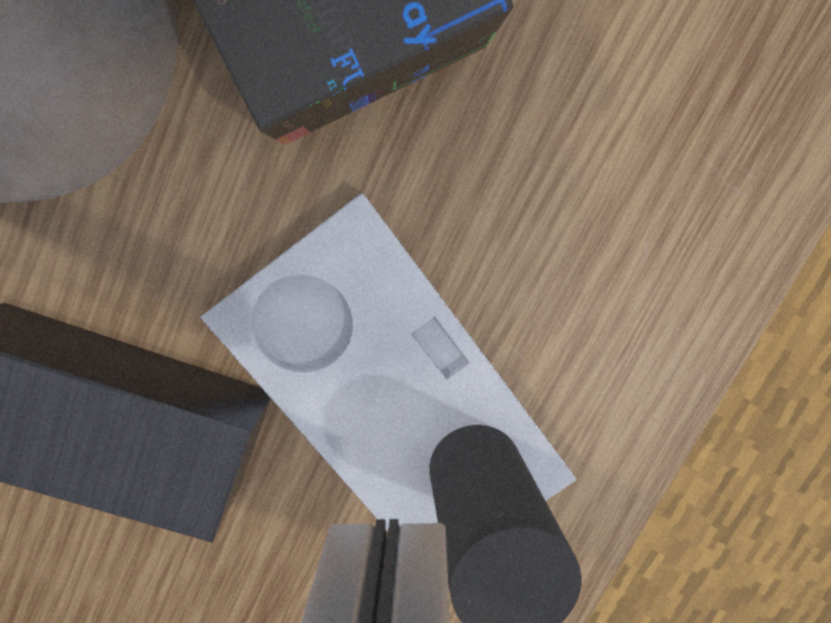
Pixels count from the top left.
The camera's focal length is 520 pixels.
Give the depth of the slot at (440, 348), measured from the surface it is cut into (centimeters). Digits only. 0.5
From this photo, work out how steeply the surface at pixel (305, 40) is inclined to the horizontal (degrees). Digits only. 0
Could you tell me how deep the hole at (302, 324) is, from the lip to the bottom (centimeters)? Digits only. 0.6
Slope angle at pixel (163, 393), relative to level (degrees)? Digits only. 90
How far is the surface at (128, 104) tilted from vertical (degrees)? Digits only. 0
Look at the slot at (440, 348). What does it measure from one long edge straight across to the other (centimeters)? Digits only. 1.0
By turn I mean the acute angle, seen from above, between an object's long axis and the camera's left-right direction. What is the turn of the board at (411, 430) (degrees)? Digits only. 53
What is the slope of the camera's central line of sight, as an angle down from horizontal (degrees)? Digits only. 77
